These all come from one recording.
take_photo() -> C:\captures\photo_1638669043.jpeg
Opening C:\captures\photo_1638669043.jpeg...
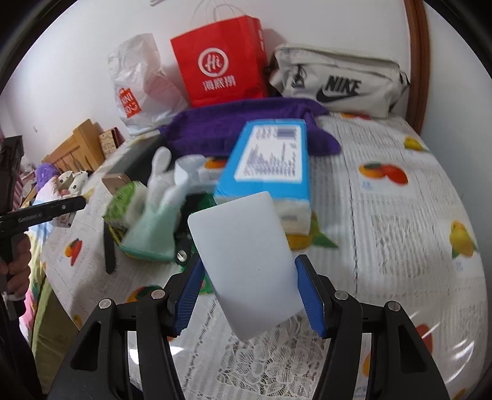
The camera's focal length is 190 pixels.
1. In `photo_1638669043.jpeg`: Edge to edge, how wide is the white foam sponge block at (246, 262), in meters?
0.05 metres
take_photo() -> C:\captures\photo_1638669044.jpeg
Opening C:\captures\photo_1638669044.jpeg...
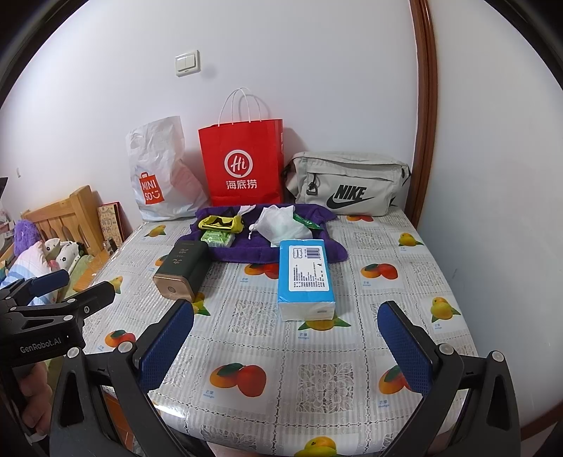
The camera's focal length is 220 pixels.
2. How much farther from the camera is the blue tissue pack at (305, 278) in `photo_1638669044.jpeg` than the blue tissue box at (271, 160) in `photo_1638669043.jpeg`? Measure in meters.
0.16 metres
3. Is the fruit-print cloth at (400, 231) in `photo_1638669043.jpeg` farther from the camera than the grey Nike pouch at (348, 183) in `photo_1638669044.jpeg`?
no
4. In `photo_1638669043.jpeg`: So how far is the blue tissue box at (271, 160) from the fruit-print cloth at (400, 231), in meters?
0.17 metres
